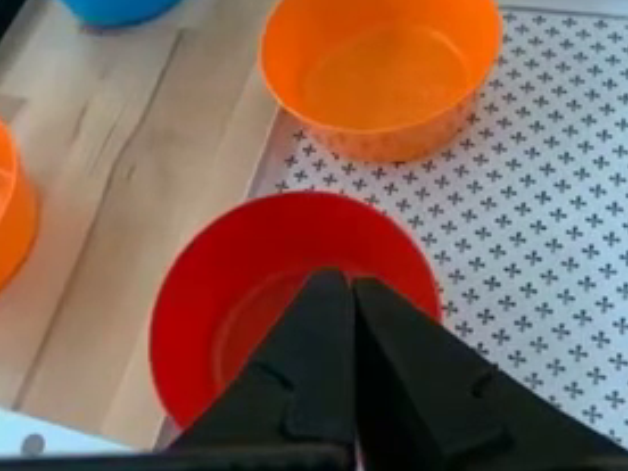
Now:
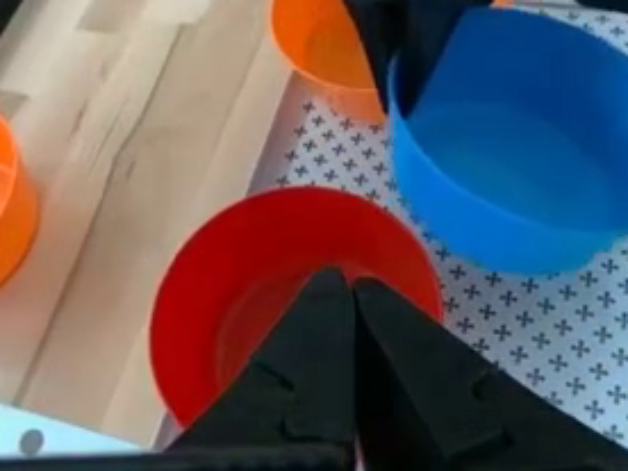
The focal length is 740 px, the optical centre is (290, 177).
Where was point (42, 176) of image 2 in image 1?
[42, 180]
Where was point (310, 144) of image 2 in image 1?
[309, 149]
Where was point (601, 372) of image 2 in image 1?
[599, 376]
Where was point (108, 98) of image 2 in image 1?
[107, 102]
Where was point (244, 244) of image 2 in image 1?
[244, 248]
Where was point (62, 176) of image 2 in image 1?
[62, 180]
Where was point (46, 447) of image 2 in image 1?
[47, 448]
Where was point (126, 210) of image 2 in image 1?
[125, 214]
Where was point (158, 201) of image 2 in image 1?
[157, 205]
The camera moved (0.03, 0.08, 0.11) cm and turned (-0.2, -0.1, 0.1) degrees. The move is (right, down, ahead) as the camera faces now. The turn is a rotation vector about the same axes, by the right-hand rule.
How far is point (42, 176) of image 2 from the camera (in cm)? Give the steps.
In image 1: (42, 180)
Lens distortion: small
Corrected for the turn = (42, 180) rotated by (0.2, 0.1, -0.1) degrees = (43, 178)
Parallax in y = 178 - 176 = 2 px, too small to triangulate
Estimated depth ≈ 42.1 cm
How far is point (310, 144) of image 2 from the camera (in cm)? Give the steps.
In image 1: (309, 149)
Lens distortion: small
Corrected for the turn = (309, 149) rotated by (0.2, 0.1, -0.1) degrees = (310, 146)
Parallax in y = 146 - 144 = 2 px, too small to triangulate
Estimated depth ≈ 39.3 cm
